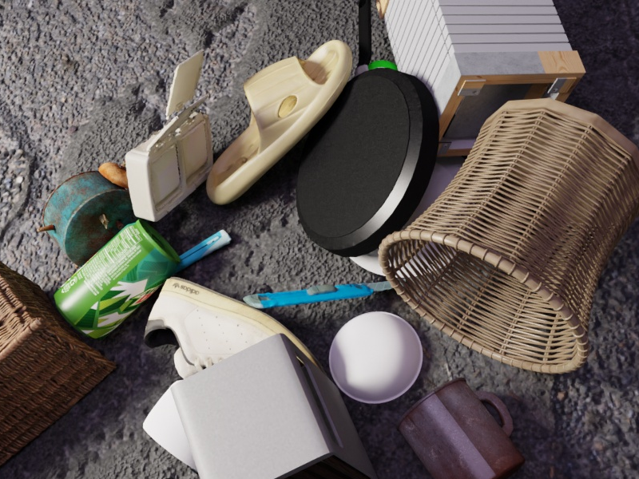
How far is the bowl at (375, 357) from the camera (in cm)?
83.2
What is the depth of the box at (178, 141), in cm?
89.7
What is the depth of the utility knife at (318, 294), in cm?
84.2
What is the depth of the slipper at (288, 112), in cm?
91.1
